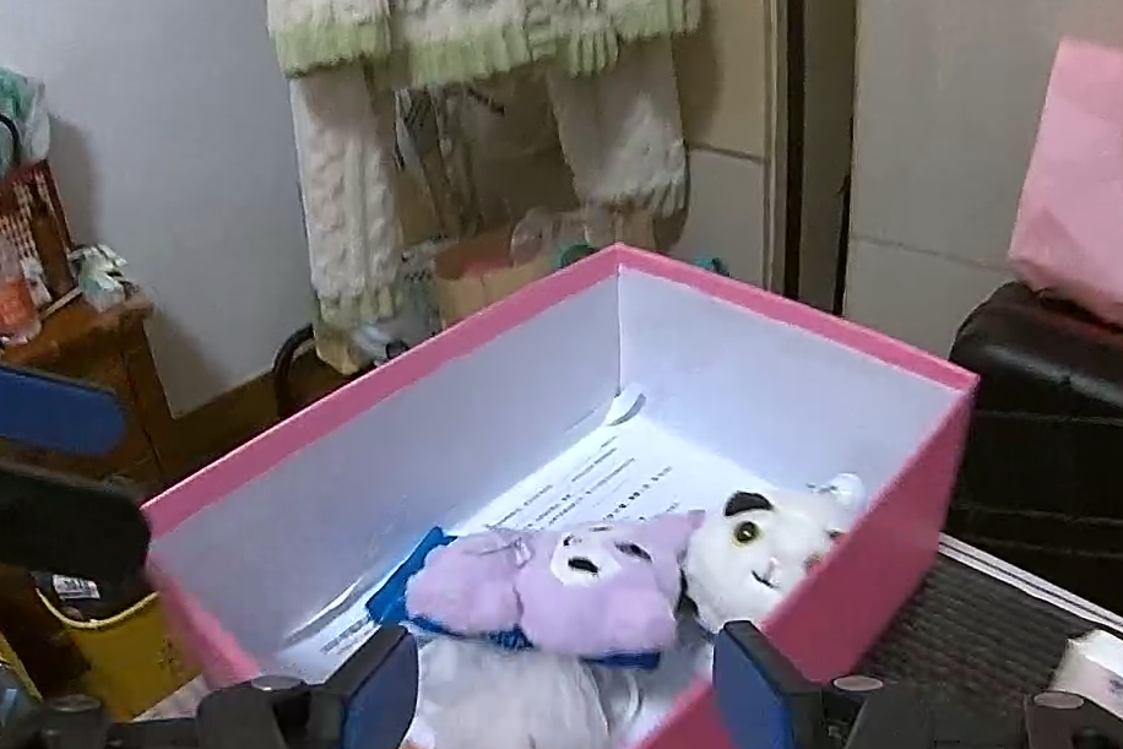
Moving the purple plush near column 591, row 589 over to the black suitcase near column 1110, row 456 requires a horizontal shift in the frame to the right.
the black suitcase near column 1110, row 456 is the destination; in depth from the camera, the purple plush near column 591, row 589 goes farther
For the white cat-face plush near column 748, row 555 to get to the black suitcase near column 1110, row 456, it must be dragged across the image to the right.
the depth move for the black suitcase near column 1110, row 456 to reach the white cat-face plush near column 748, row 555, relative to the camera, is closer
In this shot, the vertical image direction of the purple plush near column 591, row 589 with respect to the black suitcase near column 1110, row 456 is down.
